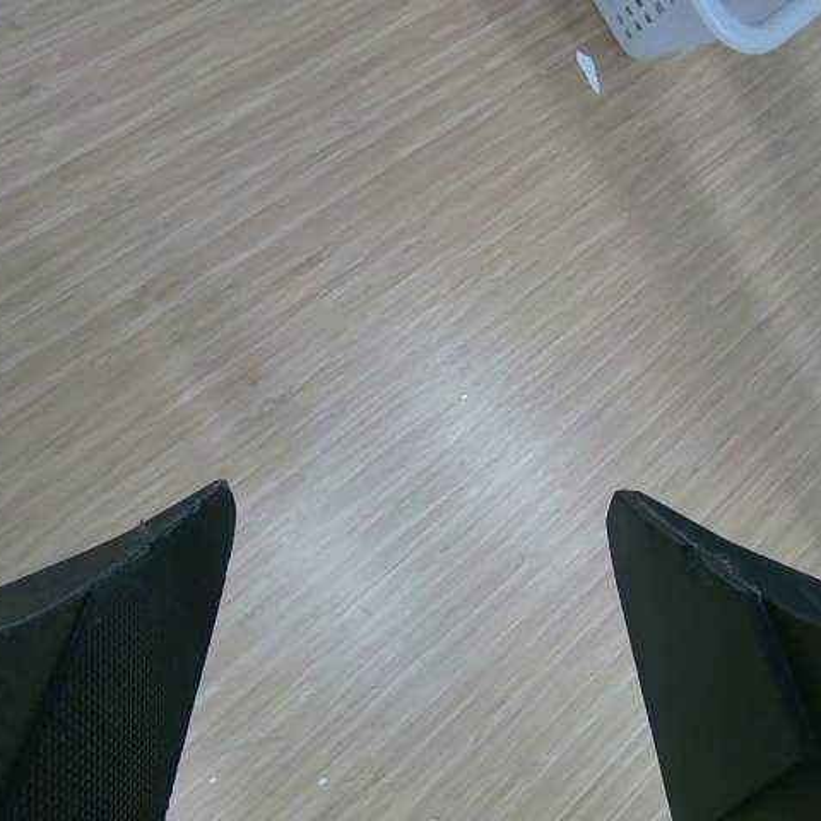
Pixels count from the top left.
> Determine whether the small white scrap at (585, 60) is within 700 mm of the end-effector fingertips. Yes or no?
Yes
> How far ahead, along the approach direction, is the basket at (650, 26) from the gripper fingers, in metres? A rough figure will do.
Around 0.35 m to go.
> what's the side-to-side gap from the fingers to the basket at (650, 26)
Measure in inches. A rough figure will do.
Close to 5 in to the right.
